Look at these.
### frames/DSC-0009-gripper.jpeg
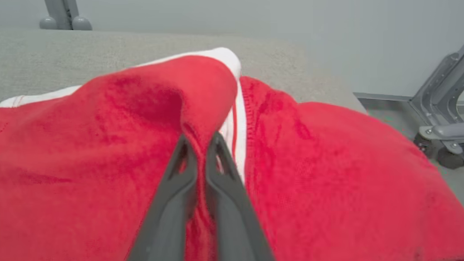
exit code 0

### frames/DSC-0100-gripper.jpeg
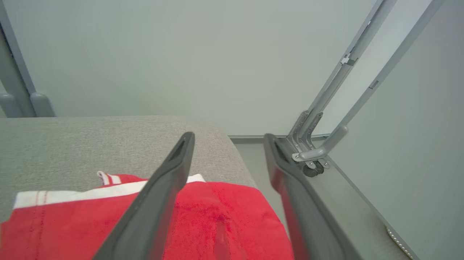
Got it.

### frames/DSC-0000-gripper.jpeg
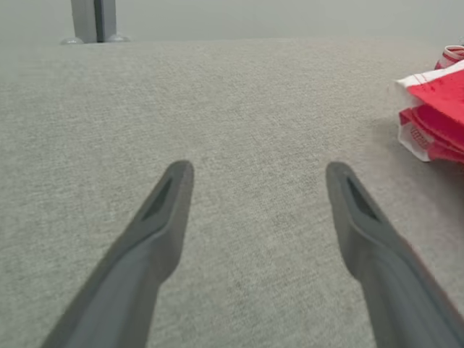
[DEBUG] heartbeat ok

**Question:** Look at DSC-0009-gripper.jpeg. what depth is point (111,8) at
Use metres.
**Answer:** 0.57

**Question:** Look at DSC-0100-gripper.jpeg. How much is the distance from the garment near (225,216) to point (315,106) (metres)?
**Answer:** 0.78

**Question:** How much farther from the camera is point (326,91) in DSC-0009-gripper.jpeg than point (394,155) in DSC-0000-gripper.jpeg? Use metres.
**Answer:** 0.07

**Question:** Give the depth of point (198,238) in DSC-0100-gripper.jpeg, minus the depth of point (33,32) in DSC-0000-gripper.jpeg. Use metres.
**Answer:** -0.37

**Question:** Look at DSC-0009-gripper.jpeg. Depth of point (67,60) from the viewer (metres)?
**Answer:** 0.25

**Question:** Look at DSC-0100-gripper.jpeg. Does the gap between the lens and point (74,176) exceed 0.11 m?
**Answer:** Yes.

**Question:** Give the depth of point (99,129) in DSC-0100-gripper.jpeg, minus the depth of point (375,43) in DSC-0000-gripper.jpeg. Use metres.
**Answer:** -0.13

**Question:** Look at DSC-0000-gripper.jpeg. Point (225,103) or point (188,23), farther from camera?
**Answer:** point (188,23)

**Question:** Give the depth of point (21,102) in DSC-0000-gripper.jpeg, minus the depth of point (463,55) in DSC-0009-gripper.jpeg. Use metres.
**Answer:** -0.63

